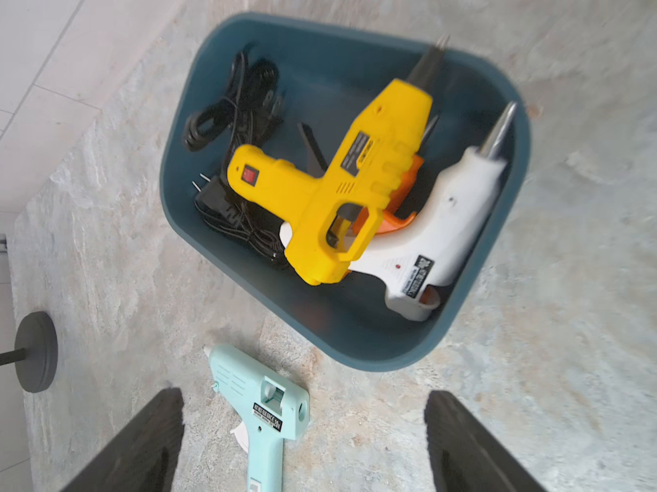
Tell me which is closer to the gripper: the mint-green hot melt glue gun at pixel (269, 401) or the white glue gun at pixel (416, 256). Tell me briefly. The nearer one: the white glue gun.
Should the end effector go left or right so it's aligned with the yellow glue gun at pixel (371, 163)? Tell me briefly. Right, that's it.
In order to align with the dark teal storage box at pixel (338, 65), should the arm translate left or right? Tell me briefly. Confirmed: right.
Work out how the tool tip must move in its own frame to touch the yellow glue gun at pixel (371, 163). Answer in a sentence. Using the gripper's own axes, the move from the fingertips to the yellow glue gun at pixel (371, 163) is 1.3 inches right, 1.4 inches up and 3.8 inches forward.
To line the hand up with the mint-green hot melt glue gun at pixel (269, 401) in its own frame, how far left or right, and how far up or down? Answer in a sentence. It's 1.1 inches left and 6.4 inches down in the gripper's frame.
